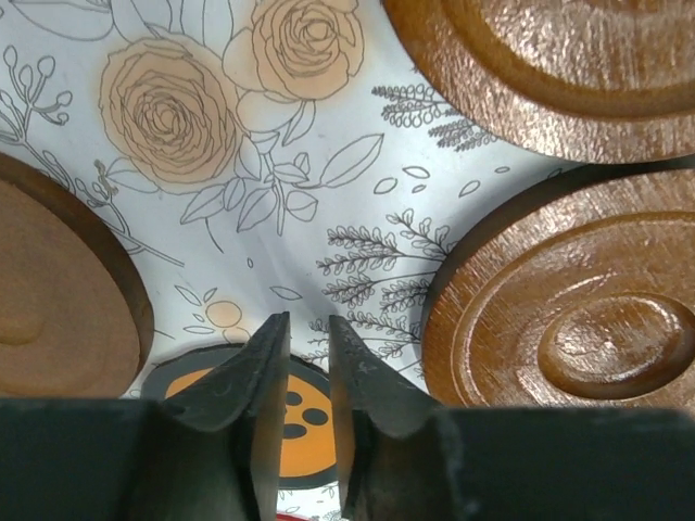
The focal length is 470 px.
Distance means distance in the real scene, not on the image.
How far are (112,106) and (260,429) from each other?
9.6cm

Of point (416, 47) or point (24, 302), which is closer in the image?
point (416, 47)

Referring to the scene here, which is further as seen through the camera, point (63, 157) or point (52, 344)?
point (52, 344)

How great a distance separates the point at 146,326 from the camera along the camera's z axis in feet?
0.506

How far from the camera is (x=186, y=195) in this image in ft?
0.432

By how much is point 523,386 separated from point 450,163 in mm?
74

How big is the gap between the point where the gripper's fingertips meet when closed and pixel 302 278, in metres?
0.016

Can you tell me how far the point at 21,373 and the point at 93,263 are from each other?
0.072 m

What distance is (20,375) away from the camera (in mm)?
168

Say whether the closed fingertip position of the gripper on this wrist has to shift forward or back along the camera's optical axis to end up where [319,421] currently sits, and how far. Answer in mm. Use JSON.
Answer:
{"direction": "forward", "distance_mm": 28}

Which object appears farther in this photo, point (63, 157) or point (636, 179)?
point (63, 157)

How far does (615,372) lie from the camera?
0.473ft

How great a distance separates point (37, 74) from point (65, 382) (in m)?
0.111

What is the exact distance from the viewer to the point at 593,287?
126 mm

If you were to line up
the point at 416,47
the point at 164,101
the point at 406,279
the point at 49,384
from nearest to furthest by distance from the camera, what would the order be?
the point at 416,47 < the point at 164,101 < the point at 406,279 < the point at 49,384

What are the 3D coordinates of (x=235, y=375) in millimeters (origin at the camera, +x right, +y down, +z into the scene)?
(-22, 23, 91)

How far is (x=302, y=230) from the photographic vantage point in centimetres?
13.4

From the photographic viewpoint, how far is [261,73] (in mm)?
112

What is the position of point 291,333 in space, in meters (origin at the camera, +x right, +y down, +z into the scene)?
(-0.019, 0.025, 0.155)

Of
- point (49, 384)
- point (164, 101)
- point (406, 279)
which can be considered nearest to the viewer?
point (164, 101)

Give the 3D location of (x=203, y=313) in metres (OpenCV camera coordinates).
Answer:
(-0.049, 0.018, 0.154)

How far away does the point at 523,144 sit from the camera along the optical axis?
0.345ft

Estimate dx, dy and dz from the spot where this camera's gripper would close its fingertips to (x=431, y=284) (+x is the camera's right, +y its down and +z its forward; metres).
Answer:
(0.037, -0.013, -0.010)

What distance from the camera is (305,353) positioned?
6.28 inches

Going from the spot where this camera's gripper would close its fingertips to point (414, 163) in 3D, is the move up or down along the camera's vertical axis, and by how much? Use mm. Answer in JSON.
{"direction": "up", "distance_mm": 45}

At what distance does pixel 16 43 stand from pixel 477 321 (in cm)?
14.2
